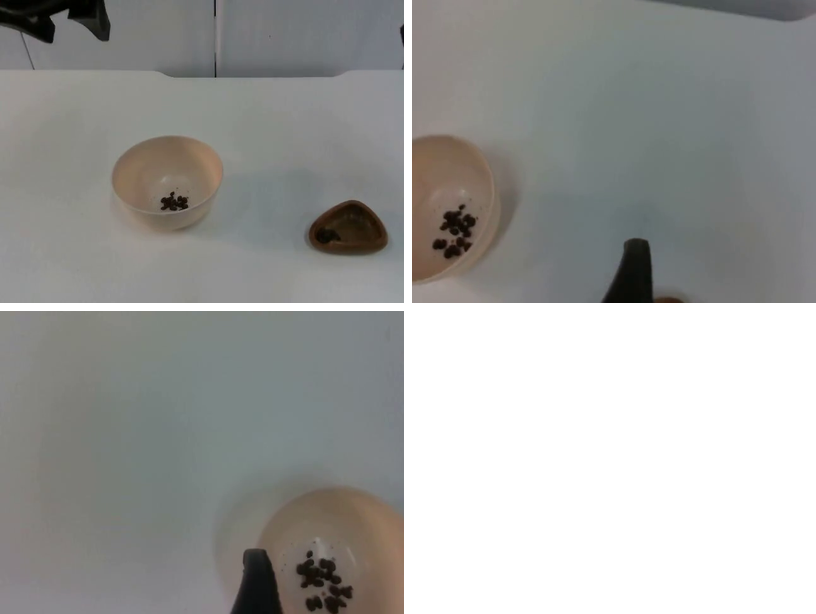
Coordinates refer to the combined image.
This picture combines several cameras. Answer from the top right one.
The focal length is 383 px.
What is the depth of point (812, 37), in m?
0.484
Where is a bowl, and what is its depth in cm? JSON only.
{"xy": [444, 183], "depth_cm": 43.6}
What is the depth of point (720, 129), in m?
0.441
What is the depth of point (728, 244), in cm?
38.5
